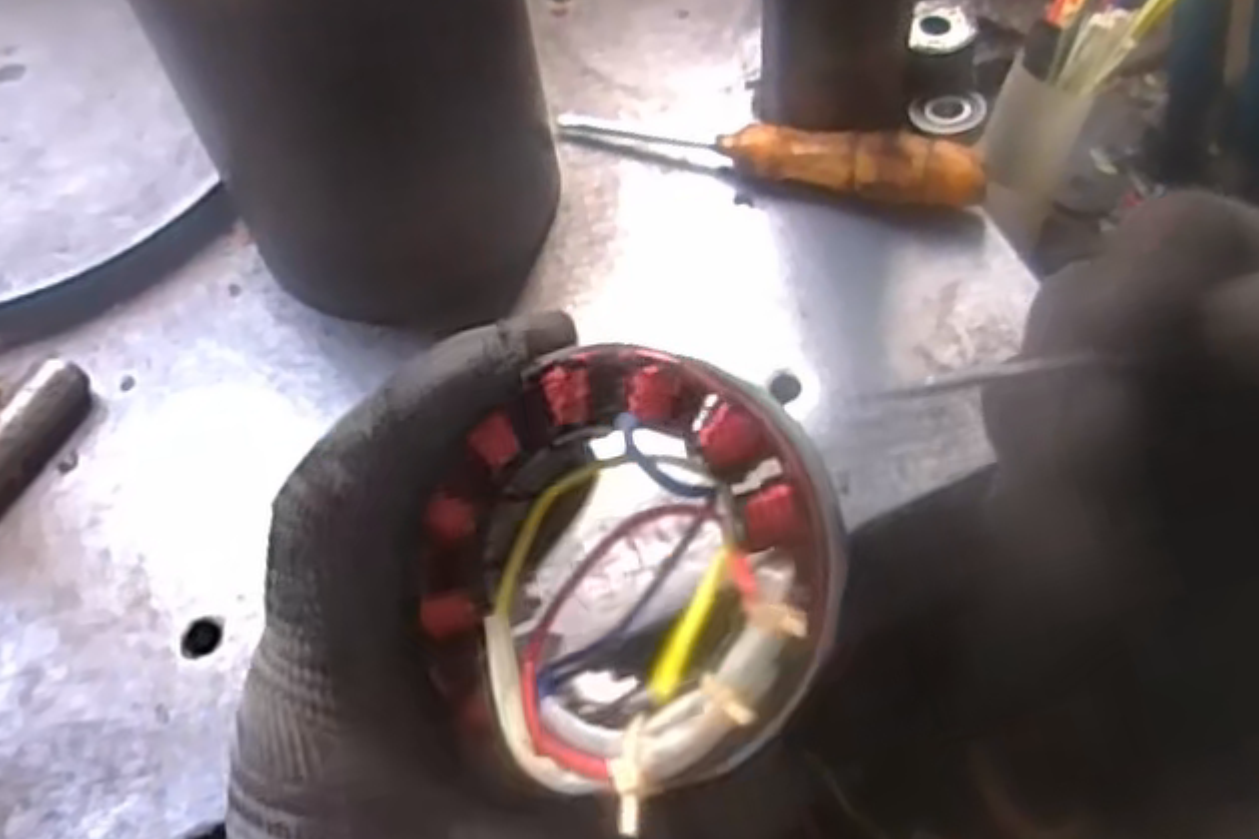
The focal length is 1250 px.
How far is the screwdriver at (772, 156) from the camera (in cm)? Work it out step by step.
Edges: (555, 129), (981, 156)
Actual size parallel to the image plane: about 18.6 cm
Size in pixels = sqrt((981 - 555)^2 + (156 - 129)^2) = 427 px
Distance = focal length * actual size / size in pixels = 1250 * 18.6 / 427 = 54.4 cm
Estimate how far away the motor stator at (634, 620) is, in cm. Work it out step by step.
Edges: (631, 344), (631, 837)
Actual size parallel to the image plane: about 10.1 cm
Size in pixels = 837 - 344 = 493 px
Distance = focal length * actual size / size in pixels = 1250 * 10.1 / 493 = 25.6 cm
